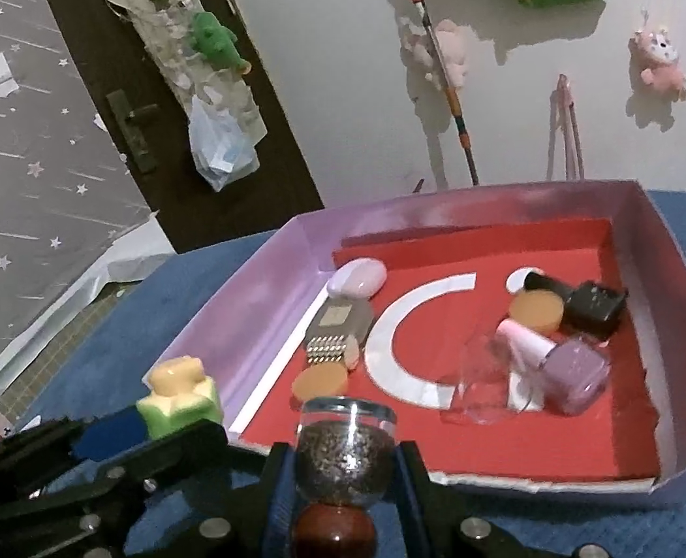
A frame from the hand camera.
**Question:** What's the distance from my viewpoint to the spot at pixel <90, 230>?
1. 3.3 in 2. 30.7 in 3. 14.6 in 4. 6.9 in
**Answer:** 2. 30.7 in

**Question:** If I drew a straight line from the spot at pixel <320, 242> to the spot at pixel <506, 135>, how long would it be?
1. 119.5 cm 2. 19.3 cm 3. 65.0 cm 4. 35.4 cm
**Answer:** 1. 119.5 cm

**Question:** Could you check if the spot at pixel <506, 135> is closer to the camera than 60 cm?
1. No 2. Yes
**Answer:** 1. No

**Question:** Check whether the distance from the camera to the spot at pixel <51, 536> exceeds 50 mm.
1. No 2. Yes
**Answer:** 2. Yes

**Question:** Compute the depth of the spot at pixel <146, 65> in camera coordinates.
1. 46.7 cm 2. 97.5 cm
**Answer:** 2. 97.5 cm

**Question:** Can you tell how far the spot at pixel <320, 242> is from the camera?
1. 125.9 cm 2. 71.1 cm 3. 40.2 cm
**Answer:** 3. 40.2 cm

